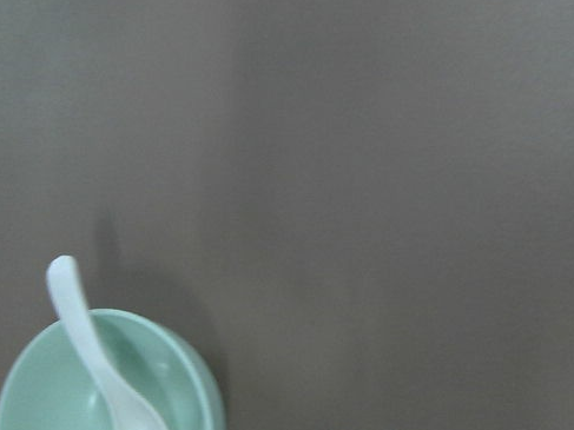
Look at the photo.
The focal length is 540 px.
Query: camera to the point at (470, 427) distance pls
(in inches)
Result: About 10.9in.
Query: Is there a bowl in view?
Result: Yes.
